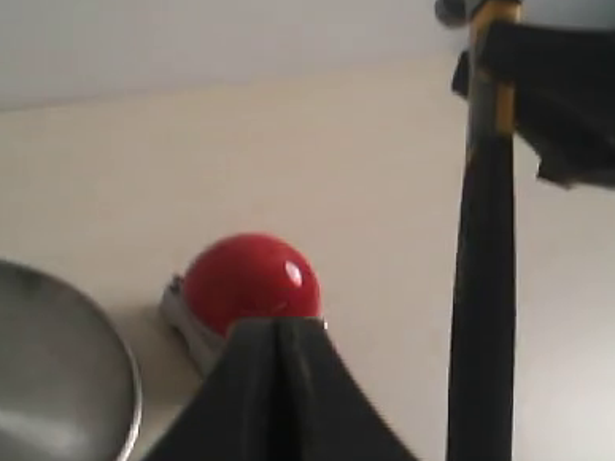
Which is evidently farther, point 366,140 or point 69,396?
point 366,140

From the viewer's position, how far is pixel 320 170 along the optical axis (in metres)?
0.73

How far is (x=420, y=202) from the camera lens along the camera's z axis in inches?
29.43

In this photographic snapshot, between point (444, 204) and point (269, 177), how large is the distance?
177mm

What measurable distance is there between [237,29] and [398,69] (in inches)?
10.96

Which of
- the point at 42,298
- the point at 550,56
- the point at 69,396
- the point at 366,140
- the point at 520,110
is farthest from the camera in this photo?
the point at 366,140

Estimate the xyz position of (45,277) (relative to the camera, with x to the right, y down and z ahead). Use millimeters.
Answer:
(-167, 30, 497)

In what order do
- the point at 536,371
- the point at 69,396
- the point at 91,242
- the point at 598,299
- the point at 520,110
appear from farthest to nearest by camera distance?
the point at 598,299, the point at 536,371, the point at 91,242, the point at 69,396, the point at 520,110

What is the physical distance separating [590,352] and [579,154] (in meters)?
0.37

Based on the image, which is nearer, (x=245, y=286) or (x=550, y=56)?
(x=550, y=56)

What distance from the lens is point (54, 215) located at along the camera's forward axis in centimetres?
56.9

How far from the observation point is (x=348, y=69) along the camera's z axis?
93.8 centimetres

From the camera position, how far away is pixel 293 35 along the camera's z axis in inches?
33.25

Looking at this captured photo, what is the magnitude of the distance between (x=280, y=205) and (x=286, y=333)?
0.56 m

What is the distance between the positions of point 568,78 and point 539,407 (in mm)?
339

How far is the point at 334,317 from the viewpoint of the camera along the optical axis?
58.1 cm

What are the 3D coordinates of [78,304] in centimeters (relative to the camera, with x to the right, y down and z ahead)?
(-14.4, 4.6, 49.1)

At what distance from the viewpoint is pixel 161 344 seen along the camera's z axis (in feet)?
1.66

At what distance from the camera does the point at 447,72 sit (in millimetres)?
1027

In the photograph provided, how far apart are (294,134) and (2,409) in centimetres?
42.2

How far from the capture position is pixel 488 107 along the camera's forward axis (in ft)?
1.06

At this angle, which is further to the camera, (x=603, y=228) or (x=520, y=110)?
(x=603, y=228)

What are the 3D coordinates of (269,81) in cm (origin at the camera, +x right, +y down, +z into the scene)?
(-4.2, -16.3, 84.7)
